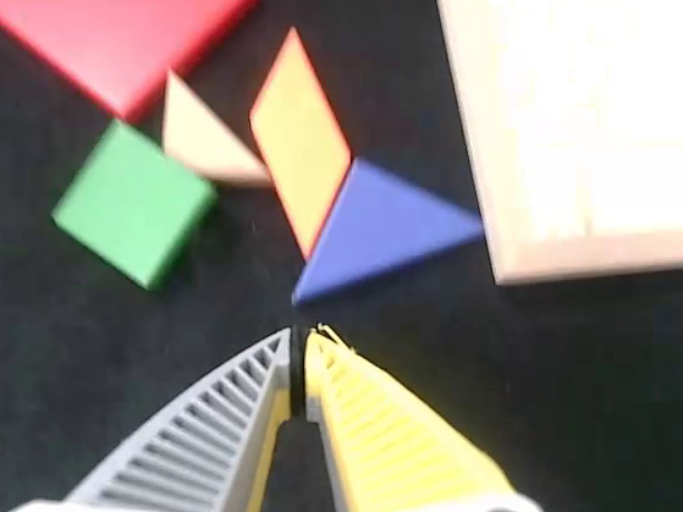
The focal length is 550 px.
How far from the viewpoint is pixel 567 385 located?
0.555 ft

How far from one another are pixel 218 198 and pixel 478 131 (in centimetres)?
8.7

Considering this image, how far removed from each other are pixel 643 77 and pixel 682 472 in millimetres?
129

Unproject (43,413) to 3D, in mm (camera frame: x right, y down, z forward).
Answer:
(-85, 45, 157)

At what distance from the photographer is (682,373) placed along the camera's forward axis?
17.3 cm

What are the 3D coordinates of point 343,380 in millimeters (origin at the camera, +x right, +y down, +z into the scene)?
(0, 25, 113)

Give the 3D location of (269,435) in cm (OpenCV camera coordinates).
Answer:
(-1.4, 3.5, 10.7)

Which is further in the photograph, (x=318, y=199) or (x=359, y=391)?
(x=318, y=199)

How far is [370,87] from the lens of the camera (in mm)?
189

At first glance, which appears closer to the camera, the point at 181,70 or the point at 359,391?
the point at 359,391

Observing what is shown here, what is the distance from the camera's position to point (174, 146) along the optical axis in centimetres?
17.2

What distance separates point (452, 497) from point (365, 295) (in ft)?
0.308

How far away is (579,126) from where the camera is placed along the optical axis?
18.8 cm

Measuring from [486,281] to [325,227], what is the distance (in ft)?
0.175

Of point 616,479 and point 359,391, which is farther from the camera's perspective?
point 616,479

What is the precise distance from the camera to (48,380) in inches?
6.27

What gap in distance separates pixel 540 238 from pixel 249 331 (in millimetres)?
95

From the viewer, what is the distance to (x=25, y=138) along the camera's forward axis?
17.7 cm

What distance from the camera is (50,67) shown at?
0.601ft

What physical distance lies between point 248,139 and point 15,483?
0.121 m

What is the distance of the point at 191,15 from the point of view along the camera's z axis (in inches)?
7.25
